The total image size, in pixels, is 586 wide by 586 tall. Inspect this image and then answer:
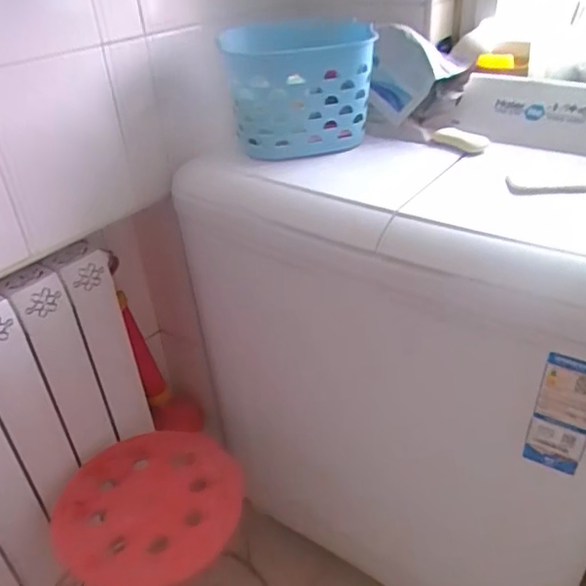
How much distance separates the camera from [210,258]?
994 mm

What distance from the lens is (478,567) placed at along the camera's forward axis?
1.051 meters

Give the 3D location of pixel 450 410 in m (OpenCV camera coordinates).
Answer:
(0.259, 0.193, 0.922)

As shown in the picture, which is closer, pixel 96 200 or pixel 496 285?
pixel 496 285

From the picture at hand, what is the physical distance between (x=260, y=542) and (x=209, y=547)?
430mm

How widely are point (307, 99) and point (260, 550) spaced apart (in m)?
0.935

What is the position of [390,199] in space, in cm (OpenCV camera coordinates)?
(17.9, -17.2, 102.5)

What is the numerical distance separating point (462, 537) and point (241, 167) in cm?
79.0

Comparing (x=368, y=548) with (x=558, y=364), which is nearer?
(x=558, y=364)

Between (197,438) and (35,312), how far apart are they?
0.354m

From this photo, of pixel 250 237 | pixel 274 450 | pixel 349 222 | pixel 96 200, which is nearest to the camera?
pixel 349 222

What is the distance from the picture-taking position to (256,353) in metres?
1.115

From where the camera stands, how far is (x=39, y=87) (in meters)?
0.993

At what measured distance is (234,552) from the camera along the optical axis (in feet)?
4.020

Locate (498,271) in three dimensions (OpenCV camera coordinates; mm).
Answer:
(243, -26, 662)

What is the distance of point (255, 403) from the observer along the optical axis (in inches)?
46.94

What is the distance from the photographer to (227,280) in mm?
1006

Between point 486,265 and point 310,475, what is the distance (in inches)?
27.51

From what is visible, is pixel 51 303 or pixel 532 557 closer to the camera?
pixel 51 303

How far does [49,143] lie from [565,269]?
924mm

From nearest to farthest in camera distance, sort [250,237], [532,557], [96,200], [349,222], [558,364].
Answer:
[558,364] → [349,222] → [250,237] → [532,557] → [96,200]

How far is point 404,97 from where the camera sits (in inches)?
38.39

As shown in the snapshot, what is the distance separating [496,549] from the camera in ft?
3.343
